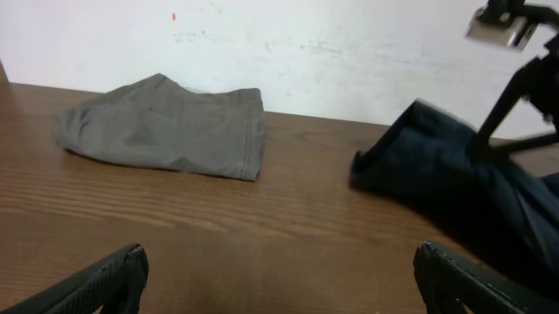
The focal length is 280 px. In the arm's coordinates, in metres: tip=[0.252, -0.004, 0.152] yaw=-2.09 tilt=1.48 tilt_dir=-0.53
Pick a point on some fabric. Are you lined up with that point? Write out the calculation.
Fabric: at (152, 126)
Where the gripper would land, going straight down: below the picture
Error right in the picture ≈ -0.180 m
Error up in the picture ≈ 0.325 m
Picture right, in the arm's axes = (cos(yaw), sin(yaw)) = (cos(-2.09), sin(-2.09)) = (-0.496, -0.868)
Picture up, in the arm's axes = (-sin(yaw), cos(yaw)) = (0.868, -0.496)
Move = error right × picture right + error up × picture up = -0.180 × (-0.496, -0.868) + 0.325 × (0.868, -0.496) = (0.371, -0.005) m
New position = tip + move = (0.252, -0.004) + (0.371, -0.005) = (0.623, -0.009) m
Length of the move = √(0.371² + (-0.005)²) = 0.371 m
Lined up (within 0.02 m)? 0.371 ≥ 0.02, so no
